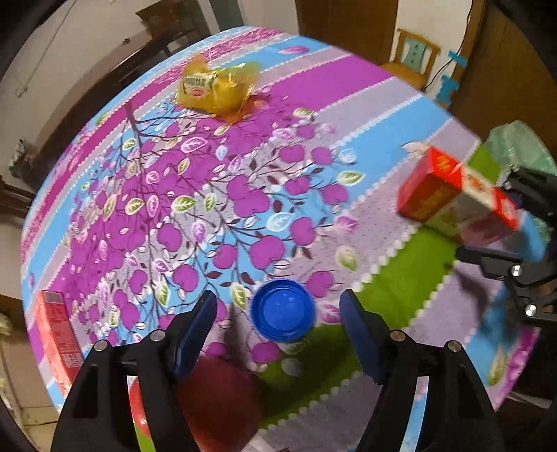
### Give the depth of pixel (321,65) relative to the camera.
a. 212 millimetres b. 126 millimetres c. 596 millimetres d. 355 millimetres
a

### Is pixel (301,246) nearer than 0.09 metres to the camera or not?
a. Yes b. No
b

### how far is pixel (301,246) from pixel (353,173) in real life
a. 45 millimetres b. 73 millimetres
b

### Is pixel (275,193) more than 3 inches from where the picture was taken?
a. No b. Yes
b

